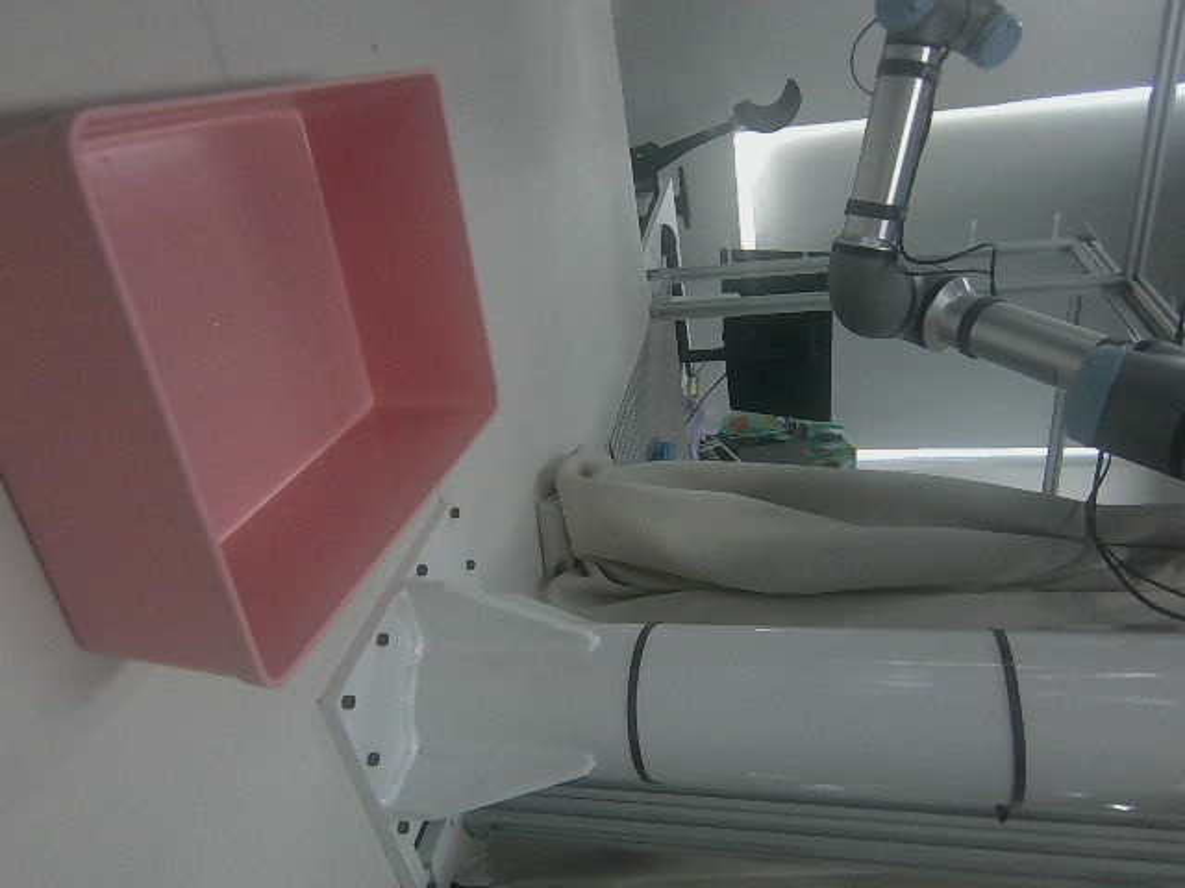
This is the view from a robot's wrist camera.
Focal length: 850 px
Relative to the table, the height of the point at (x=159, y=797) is 0.0 cm.
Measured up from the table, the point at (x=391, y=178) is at 5.8 cm.
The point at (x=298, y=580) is 6.8 cm above the table.
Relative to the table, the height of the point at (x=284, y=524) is 2.7 cm.
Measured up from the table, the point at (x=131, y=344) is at 9.8 cm.
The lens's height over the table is 33.1 cm.
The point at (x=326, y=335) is 0.0 cm above the table.
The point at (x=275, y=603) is 6.6 cm above the table.
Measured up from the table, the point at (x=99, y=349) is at 8.2 cm.
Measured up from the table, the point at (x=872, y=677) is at 36.5 cm.
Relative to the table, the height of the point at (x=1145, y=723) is 53.4 cm.
